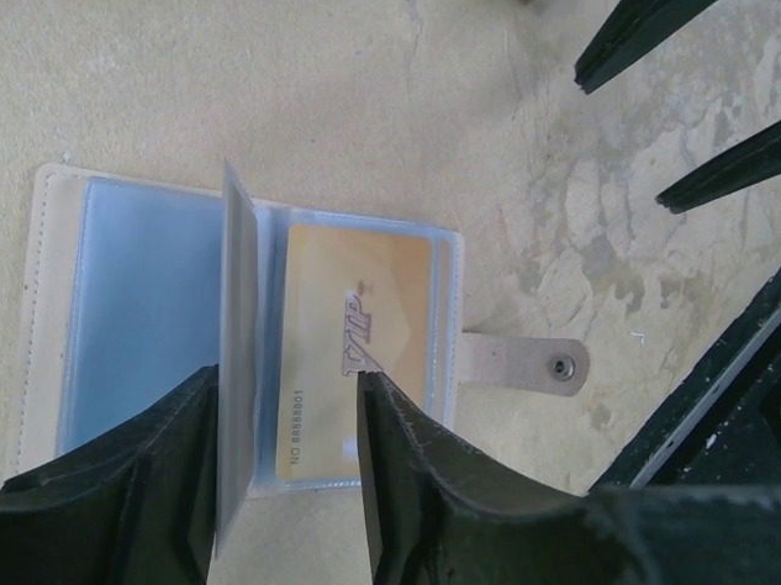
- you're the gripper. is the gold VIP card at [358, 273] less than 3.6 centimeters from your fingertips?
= no
